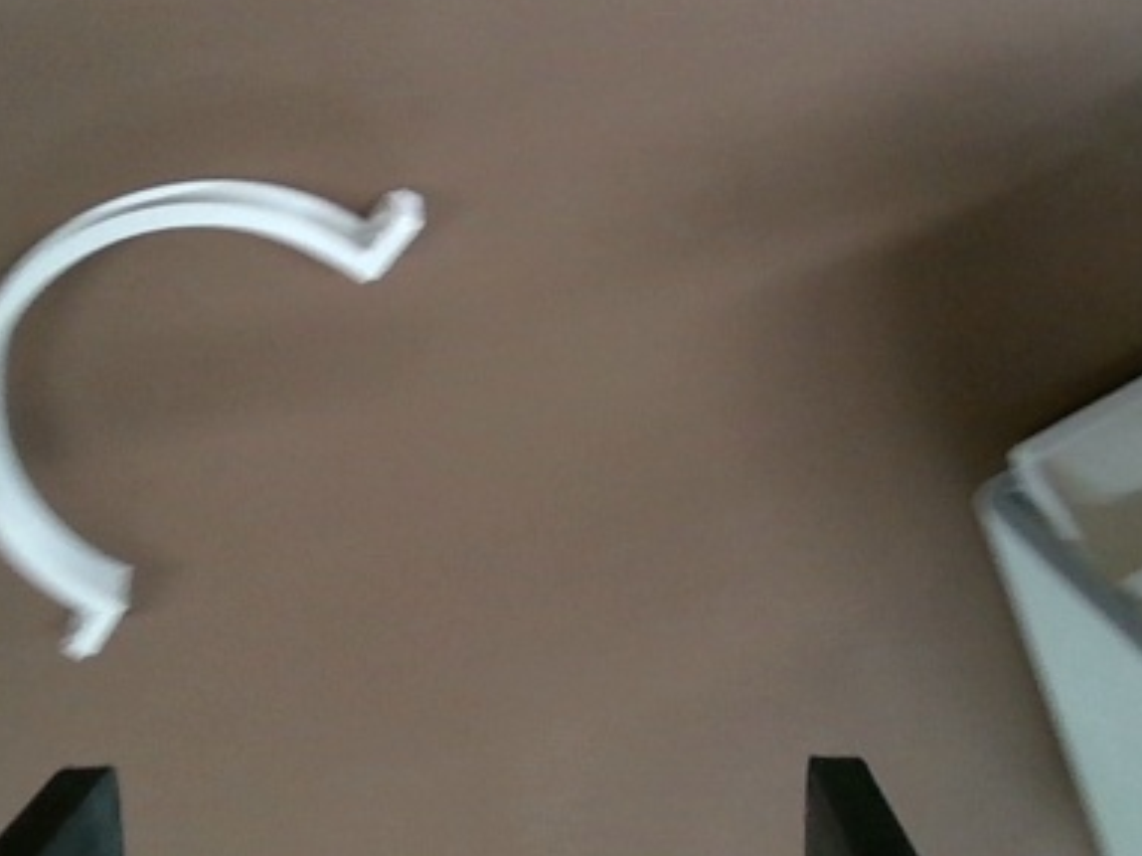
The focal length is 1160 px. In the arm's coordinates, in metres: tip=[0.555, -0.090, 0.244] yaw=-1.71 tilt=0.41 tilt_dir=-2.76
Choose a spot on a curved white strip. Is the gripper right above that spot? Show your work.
Curved white strip: pixel (79, 574)
Where the gripper would land: (349, 233)
Offset right in the image: about -0.105 m
Offset up in the image: about -0.115 m
Image right, in the arm's axes = (cos(yaw), sin(yaw)) = (cos(-1.71), sin(-1.71)) = (-0.139, -0.990)
Image up, in the arm's axes = (-sin(yaw), cos(yaw)) = (0.990, -0.139)
Move = offset right * image right + offset up * image up = -0.105 * (-0.139, -0.990) + (-0.115) * (0.990, -0.139) = (-0.099, 0.120) m
New position = tip + move = (0.555, -0.090) + (-0.099, 0.120) = (0.456, 0.030) m
Length of the move = sqrt((-0.099)^2 + 0.120^2) = 0.156 m
Lined up (within 0.02 m)? 0.156 >= 0.02, so no
